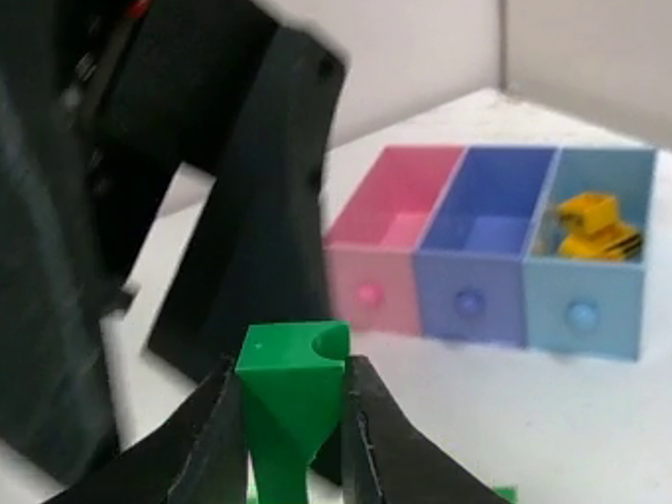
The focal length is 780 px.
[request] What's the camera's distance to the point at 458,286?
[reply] Approximately 52.8cm
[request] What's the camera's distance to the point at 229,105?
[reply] Approximately 21.1cm
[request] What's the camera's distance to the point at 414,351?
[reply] Approximately 55.5cm
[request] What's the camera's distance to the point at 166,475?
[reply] Approximately 8.9cm
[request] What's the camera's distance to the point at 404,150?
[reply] Approximately 66.9cm
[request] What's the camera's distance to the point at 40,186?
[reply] Approximately 12.5cm
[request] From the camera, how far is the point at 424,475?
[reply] Approximately 8.8cm
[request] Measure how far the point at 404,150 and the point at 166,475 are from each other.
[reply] Approximately 59.6cm
